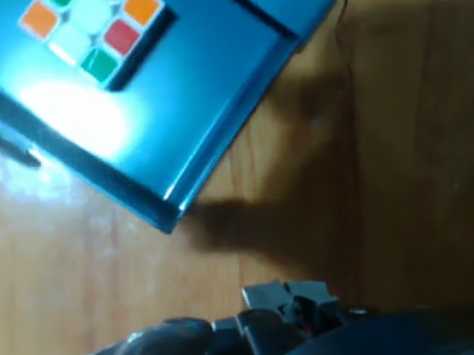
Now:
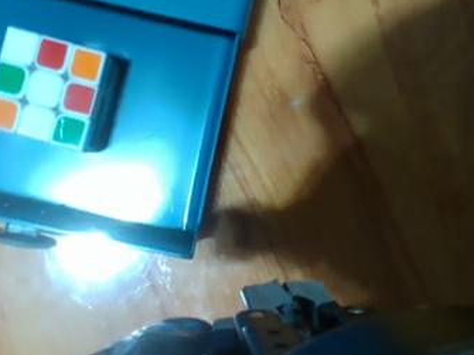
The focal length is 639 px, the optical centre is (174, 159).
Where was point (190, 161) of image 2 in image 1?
[196, 137]
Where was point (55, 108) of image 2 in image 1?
[94, 36]
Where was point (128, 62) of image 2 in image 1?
[174, 18]
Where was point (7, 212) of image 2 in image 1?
[6, 119]
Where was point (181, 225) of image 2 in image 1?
[163, 194]
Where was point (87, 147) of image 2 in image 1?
[108, 86]
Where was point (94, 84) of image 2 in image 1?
[141, 28]
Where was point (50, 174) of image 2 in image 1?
[56, 95]
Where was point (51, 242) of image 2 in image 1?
[37, 163]
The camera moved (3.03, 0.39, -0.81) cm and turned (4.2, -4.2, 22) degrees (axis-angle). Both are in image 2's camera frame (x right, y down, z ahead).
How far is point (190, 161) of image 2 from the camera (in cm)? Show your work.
Match in image 1: (196, 137)
Lens distortion: small
Corrected for the turn = (196, 137) rotated by (-4.2, 4.2, -22) degrees = (241, 167)
Disparity in x = 241 - 190 = 51 px
Pixels from centre = 241 - 174 = 67 px
Depth = (focal length * move right - pixels from centre * move ahead) / disparity = (639 * 3.03 - 67 * (-0.81)) / 51 = (1936.17 - (-54.27)) / 51 = 1990.44 / 51 = 39.0 cm
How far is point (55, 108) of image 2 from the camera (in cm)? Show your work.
Match in image 1: (94, 36)
Lens distortion: small
Corrected for the turn = (94, 36) rotated by (-4.2, 4.2, -22) degrees = (110, 113)
Disparity in x = 110 - 55 = 55 px
Pixels from centre = 110 - 174 = -64 px
Depth = (focal length * move right - pixels from centre * move ahead) / disparity = (639 * 3.03 - (-64) * (-0.81)) / 55 = (1936.17 - 51.84) / 55 = 1884.33 / 55 = 34.3 cm
